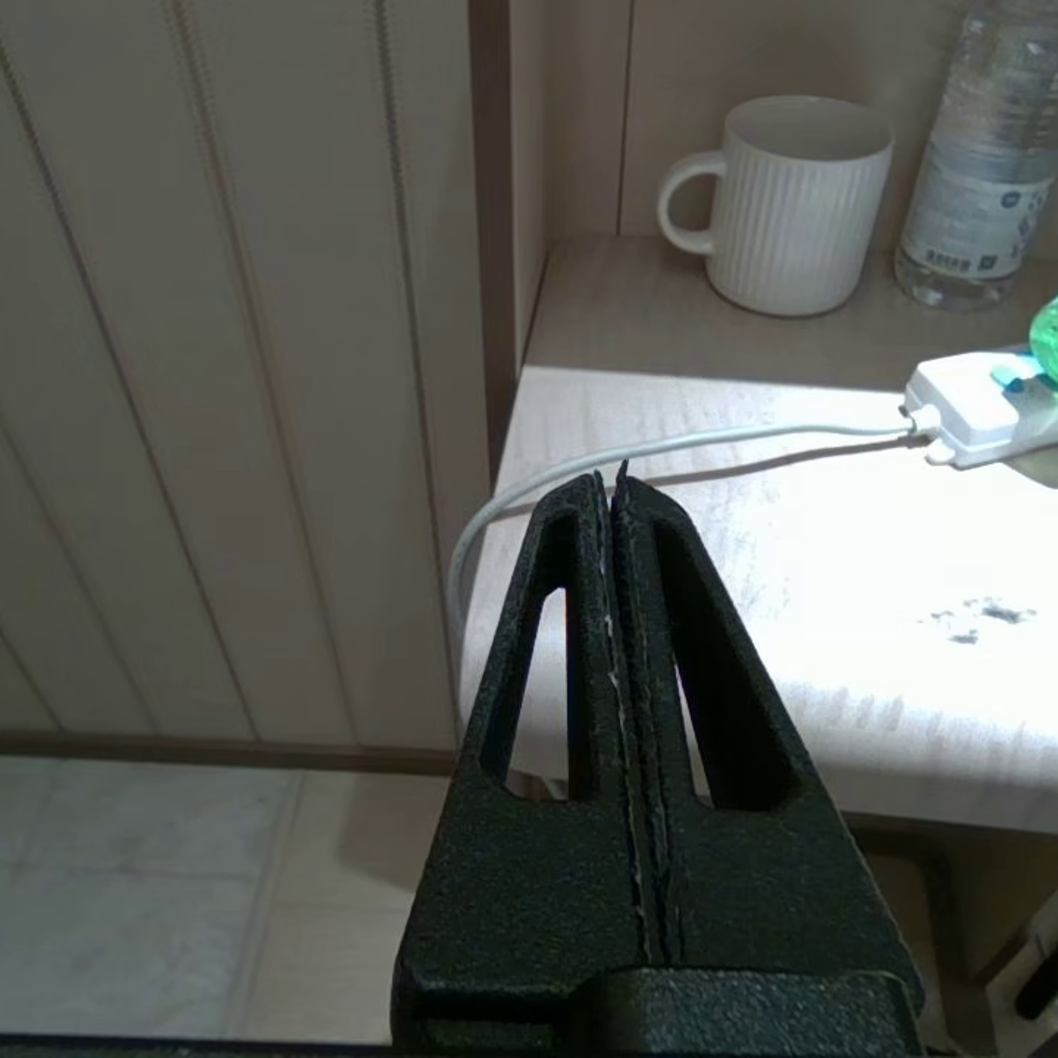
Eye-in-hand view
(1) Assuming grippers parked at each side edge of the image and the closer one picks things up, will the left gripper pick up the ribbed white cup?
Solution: no
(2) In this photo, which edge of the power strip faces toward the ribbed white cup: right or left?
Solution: left
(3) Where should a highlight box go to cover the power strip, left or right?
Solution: right
